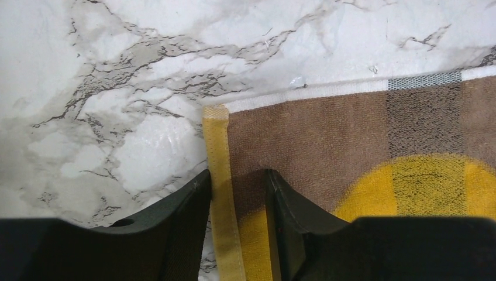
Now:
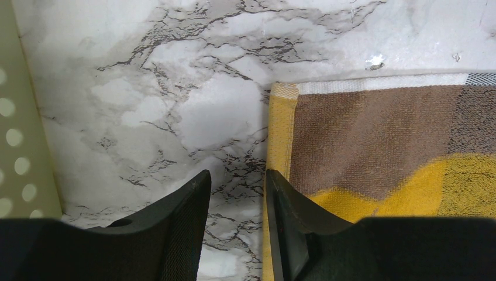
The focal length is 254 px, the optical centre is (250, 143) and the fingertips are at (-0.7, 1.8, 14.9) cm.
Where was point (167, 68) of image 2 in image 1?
[101, 117]
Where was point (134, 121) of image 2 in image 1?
[73, 172]
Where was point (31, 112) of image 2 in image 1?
out of view
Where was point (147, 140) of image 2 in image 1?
[89, 189]
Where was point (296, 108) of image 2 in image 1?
[228, 126]
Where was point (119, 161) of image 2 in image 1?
[62, 214]
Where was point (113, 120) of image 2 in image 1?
[52, 174]
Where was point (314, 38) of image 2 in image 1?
[236, 71]
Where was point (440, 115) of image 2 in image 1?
[373, 121]
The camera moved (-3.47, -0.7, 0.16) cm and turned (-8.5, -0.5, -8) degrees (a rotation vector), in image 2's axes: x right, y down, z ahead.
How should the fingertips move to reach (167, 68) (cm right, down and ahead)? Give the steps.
In image 1: (101, 117)
Lens distortion: small
Corrected for the turn = (101, 117) rotated by (8.5, 0.5, 8) degrees = (107, 57)
Parallax in x = 107 - 167 = -60 px
Pixels from centre = 107 - 250 = -143 px
Depth = (focal length × move right - pixels from centre × move ahead) / parallax = (254 × (-3.47) - (-143) × 0.16) / (-60) = (-881.38 - (-22.88)) / (-60) = -858.5 / (-60) = 14.3 cm
Right of the camera = (x - centre x) × depth / focal length = (167 - 250) × 14.3 / 254 = -4.7 cm
Down from the camera = (y - centre y) × depth / focal length = (68 - 143) × 14.3 / 254 = -4.2 cm
From the fingertips = (right, down, depth) - fingertips = (-4.7, -4.2, 14.3) - (-0.7, 1.8, 14.9) = (-4.0, -6.0, -0.6) cm
Would closing now pinch that exact spot? no
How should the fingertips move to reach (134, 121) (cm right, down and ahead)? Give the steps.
In image 1: (73, 172)
Lens distortion: small
Corrected for the turn = (73, 172) rotated by (8.5, 0.5, 8) degrees = (76, 110)
Parallax in x = 76 - 134 = -58 px
Pixels from centre = 76 - 250 = -174 px
Depth = (focal length × move right - pixels from centre × move ahead) / parallax = (254 × (-3.47) - (-174) × 0.16) / (-58) = (-881.38 - (-27.84)) / (-58) = -853.54 / (-58) = 14.7 cm
Right of the camera = (x - centre x) × depth / focal length = (134 - 250) × 14.7 / 254 = -6.7 cm
Down from the camera = (y - centre y) × depth / focal length = (121 - 143) × 14.7 / 254 = -1.3 cm
From the fingertips = (right, down, depth) - fingertips = (-6.7, -1.3, 14.7) - (-0.7, 1.8, 14.9) = (-6.0, -3.1, -0.2) cm
Would closing now pinch that exact spot? no
